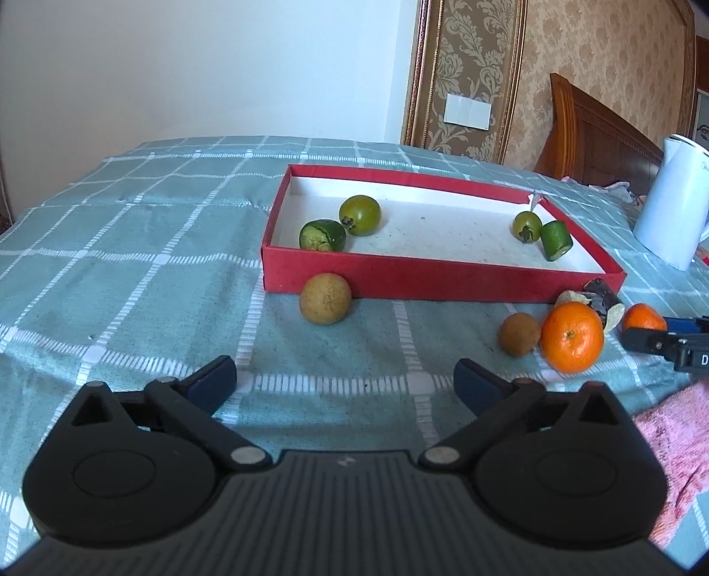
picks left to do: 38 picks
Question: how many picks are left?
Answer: There are 38 picks left.

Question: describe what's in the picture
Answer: A gripper faces a shallow box holding green produce on a checked cloth, with round brown items and orange fruit in front of it and a jug off to the right.

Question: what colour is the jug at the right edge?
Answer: white or pale blue

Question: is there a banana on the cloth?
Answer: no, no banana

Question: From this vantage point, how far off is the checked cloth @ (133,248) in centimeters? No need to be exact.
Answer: 23 cm.

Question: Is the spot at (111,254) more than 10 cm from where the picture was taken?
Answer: Yes.

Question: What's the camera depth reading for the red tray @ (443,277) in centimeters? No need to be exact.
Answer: 20 cm.

